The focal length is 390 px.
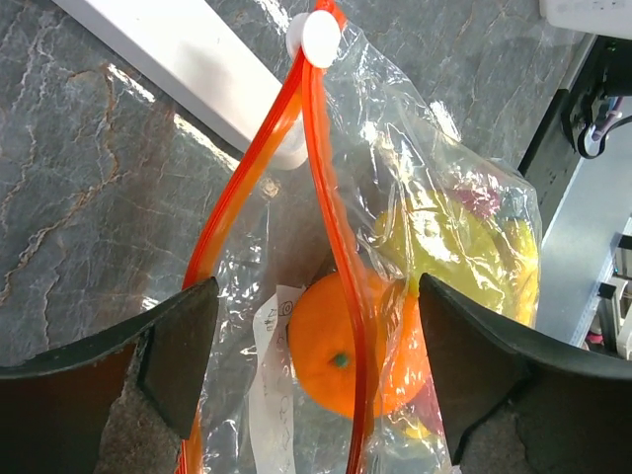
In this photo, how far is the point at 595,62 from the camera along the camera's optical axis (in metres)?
0.43

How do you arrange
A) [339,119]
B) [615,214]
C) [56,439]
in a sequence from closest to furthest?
[56,439] → [339,119] → [615,214]

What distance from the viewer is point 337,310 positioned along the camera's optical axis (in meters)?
0.19

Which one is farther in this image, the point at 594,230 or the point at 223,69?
the point at 594,230

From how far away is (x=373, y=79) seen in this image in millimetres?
216

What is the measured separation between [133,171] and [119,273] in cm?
4.1

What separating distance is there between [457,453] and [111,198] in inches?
5.70

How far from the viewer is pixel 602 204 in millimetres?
624

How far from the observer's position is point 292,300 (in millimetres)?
220

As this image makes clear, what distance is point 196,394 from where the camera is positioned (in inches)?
4.74

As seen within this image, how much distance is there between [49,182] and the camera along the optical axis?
132mm

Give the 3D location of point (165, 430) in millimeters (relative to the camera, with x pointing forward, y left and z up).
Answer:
(97, 40, -49)

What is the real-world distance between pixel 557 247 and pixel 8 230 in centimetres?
57.2

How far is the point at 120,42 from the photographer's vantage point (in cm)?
12.5

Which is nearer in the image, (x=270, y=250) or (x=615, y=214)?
(x=270, y=250)

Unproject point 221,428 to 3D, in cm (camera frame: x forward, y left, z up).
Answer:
(20.9, 5.4, -10.3)

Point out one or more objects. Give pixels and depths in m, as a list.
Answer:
- white slider [320,32]: 0.108 m
- orange [341,360]: 0.188 m

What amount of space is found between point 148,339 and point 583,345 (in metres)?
0.93
